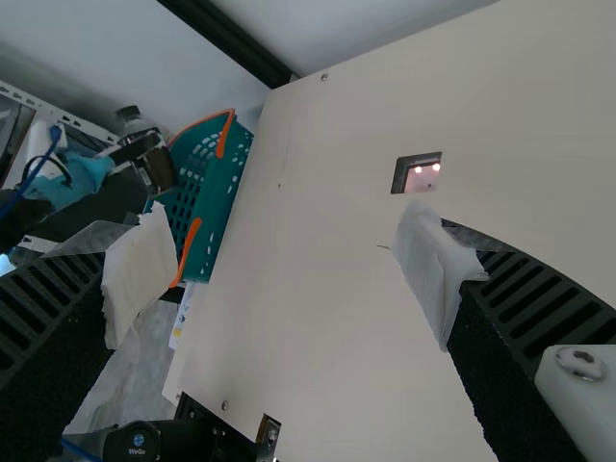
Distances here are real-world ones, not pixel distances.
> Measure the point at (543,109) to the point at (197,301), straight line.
Approx. 646 mm
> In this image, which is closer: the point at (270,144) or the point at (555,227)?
The point at (555,227)
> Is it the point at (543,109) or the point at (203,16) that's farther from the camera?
The point at (203,16)
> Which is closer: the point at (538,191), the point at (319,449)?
The point at (538,191)
